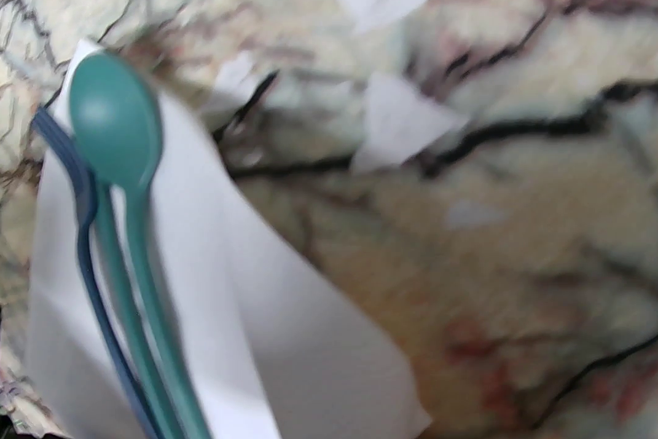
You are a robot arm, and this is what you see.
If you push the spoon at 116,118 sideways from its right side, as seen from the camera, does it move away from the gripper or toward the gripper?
away from the gripper
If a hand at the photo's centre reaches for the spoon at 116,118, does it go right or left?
left
